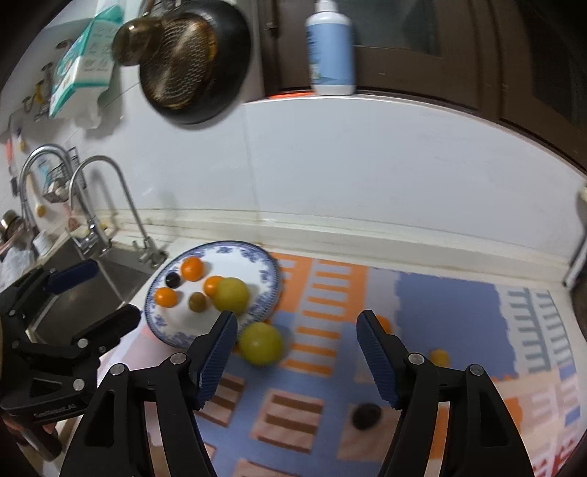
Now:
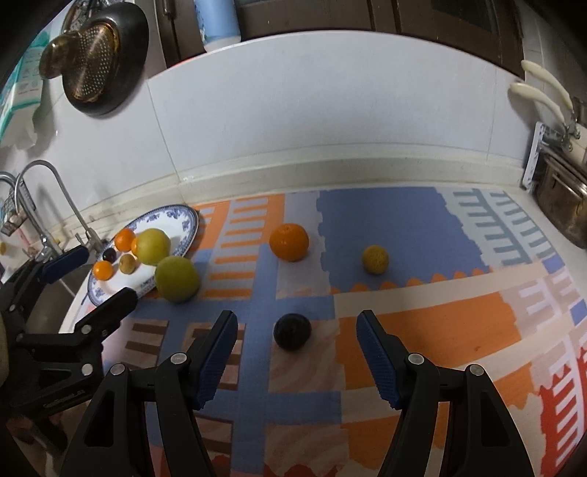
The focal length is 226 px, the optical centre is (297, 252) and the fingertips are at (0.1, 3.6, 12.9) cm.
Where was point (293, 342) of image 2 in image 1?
[364, 423]
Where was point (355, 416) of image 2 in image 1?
out of view
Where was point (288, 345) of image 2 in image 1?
[360, 425]
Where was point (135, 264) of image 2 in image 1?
[206, 304]
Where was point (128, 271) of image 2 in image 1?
[198, 310]
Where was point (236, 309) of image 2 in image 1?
[316, 384]
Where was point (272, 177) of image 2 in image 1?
[358, 245]
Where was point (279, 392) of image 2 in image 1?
[345, 459]
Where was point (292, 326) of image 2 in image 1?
[369, 414]
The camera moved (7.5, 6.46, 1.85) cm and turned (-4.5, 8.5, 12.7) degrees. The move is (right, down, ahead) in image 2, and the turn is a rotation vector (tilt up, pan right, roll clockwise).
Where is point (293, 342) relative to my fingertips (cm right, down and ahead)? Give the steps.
Match in image 1: (364, 423)
Lens distortion: too large to triangulate
Estimated depth ≈ 15.5 cm
Right of the camera ≈ -0.3 cm
Down from the camera ≈ 6.5 cm
Offset = (right, down, depth) - fingertips = (-0.3, 6.5, 15.5) - (0.1, 3.6, 12.9) = (-0.4, 2.9, 2.6) cm
Between the fingers? no
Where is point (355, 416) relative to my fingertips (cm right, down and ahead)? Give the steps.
Match in image 1: out of view, so can't triangulate
Estimated depth ≈ 12.2 cm
Right of the camera ≈ 4.0 cm
Down from the camera ≈ 11.3 cm
Offset = (right, down, depth) - fingertips = (4.0, 11.3, 12.2) - (0.1, 3.6, 12.9) = (3.9, 7.7, -0.7) cm
Between the fingers? no
